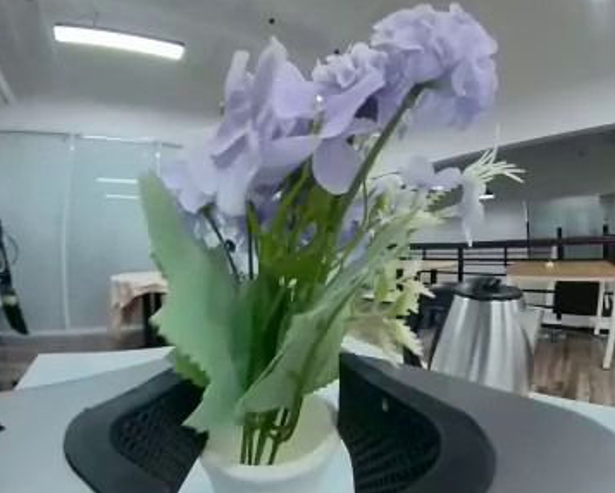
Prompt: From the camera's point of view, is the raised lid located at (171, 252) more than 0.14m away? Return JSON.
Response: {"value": null}

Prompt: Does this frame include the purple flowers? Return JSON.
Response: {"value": true}

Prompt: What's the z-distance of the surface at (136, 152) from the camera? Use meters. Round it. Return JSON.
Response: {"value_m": 2.7}

